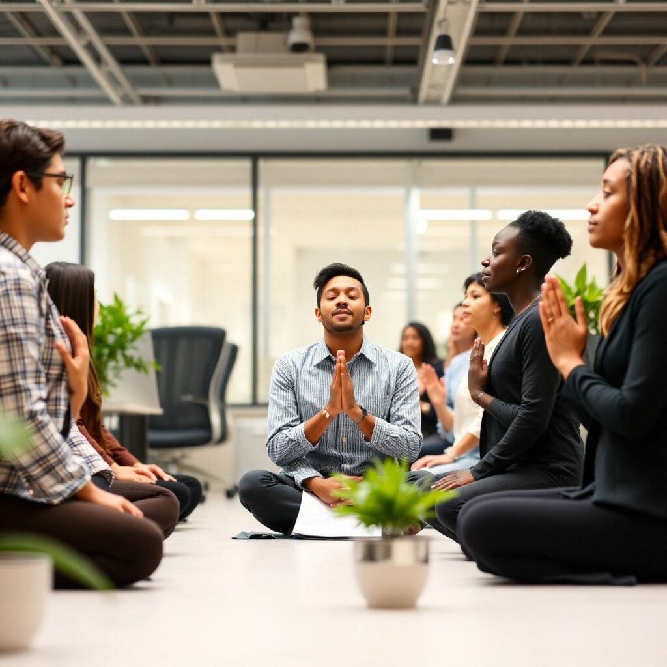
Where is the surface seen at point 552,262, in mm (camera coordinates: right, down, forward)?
(737, -238, 3178)

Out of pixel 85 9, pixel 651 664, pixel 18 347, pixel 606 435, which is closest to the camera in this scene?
pixel 651 664

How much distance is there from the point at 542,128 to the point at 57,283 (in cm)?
603

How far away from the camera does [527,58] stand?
24.2 ft

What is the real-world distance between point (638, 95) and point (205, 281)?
13.0ft

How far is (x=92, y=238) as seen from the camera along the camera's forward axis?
27.3 feet

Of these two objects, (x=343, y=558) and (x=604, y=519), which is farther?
(x=343, y=558)

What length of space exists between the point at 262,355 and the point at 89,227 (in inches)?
75.0

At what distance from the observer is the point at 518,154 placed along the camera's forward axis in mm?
8328

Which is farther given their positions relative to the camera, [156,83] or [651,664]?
[156,83]

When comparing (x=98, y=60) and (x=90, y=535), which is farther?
(x=98, y=60)

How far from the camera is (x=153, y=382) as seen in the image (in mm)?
5289

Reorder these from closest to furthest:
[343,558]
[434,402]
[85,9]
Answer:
[343,558] < [434,402] < [85,9]

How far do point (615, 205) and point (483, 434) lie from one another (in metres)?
1.08

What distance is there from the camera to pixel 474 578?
2.50m

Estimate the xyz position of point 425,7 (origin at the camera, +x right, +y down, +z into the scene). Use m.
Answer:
(0.60, -2.11, 6.11)

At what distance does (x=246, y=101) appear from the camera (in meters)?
7.96

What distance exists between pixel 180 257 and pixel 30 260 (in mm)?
6405

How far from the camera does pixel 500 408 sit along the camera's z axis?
2918 mm

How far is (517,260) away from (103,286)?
5.79 meters

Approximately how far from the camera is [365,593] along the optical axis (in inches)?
77.7

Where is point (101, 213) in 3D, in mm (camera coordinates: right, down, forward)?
(-2057, -1059, 8367)

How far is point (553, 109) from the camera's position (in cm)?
686
